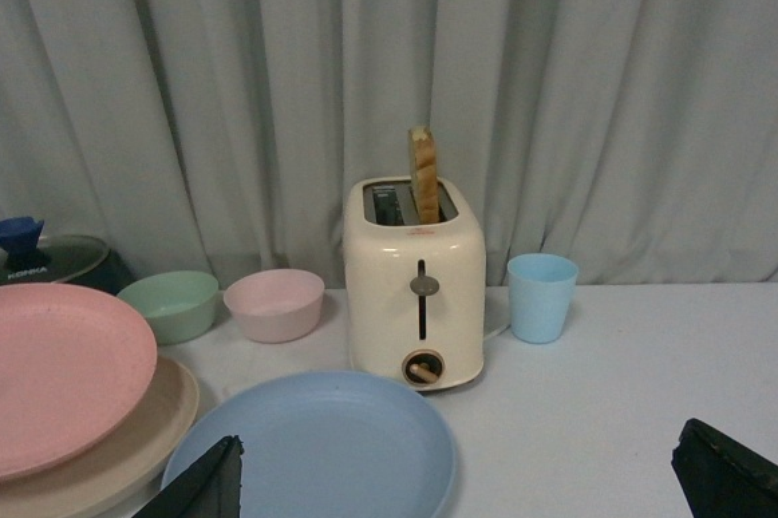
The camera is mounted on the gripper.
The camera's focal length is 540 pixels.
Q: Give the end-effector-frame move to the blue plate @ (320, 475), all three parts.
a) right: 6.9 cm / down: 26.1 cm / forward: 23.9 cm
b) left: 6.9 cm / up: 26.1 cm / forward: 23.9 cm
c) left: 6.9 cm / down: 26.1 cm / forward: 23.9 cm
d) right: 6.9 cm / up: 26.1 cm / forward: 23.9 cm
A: c)
